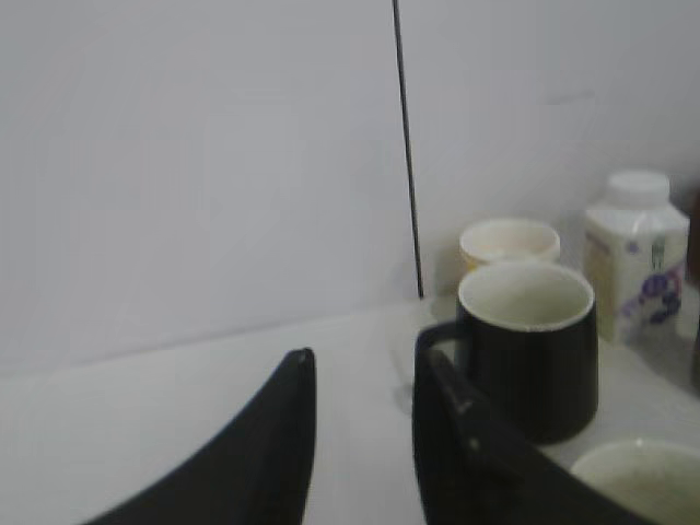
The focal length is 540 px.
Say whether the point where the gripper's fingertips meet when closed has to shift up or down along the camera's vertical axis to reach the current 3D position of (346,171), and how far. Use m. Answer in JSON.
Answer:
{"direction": "up", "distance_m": 0.092}

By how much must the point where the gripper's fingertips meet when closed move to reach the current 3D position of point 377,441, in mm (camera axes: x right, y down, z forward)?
(16, 96, 229)

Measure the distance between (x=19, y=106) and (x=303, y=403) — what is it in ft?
1.29

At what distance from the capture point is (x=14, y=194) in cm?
41.4

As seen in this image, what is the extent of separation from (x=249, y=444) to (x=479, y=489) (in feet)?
0.11

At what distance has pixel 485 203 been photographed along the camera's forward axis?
477 millimetres

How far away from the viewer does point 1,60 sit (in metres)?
0.38

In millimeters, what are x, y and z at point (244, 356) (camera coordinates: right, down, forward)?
(-89, 95, 454)

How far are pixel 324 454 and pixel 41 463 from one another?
197 millimetres

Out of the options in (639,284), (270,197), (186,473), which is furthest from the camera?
(270,197)

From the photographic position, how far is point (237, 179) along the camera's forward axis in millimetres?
434

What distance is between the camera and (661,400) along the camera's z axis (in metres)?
0.35

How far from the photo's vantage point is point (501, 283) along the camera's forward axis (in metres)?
0.37

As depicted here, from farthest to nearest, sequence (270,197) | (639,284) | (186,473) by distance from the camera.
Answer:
(270,197) > (639,284) > (186,473)

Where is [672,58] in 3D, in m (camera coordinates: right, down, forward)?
(0.269, -0.155, 0.453)

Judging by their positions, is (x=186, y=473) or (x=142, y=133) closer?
(x=186, y=473)

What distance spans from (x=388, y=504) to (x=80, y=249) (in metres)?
0.31

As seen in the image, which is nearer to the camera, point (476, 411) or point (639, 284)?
point (476, 411)

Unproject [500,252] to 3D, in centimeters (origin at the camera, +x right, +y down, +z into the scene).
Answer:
(12.0, 0.7, 42.9)

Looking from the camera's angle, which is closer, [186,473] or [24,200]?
[186,473]

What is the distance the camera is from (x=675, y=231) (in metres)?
0.38

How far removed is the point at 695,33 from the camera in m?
0.45

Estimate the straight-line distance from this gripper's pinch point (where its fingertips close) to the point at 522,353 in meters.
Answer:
0.21

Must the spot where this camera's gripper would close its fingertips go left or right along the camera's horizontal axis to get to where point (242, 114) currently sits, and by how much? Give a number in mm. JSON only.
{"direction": "left", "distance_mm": 85}

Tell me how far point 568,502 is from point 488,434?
0.02 metres

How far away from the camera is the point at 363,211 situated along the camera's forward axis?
0.46 meters

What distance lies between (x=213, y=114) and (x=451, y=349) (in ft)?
0.85
